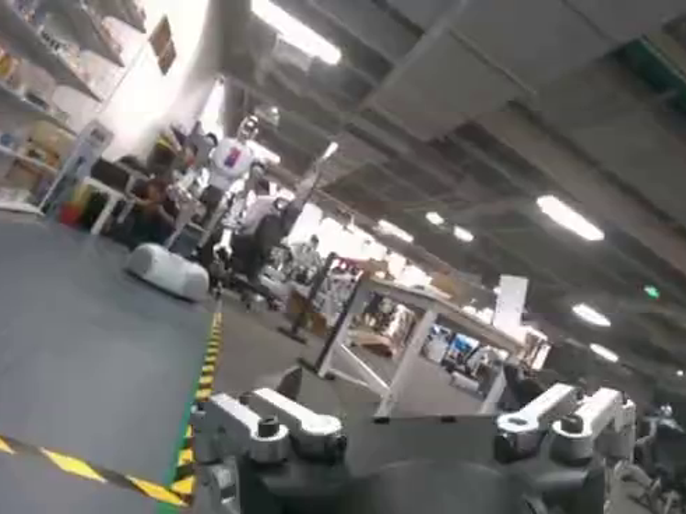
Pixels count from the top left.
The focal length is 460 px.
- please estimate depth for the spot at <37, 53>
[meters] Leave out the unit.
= 3.022
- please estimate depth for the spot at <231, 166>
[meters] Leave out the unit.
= 4.011
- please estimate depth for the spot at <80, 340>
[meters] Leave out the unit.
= 1.821
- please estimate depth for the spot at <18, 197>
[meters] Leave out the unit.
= 3.851
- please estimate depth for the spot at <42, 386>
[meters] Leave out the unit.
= 1.309
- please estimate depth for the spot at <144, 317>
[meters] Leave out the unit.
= 2.690
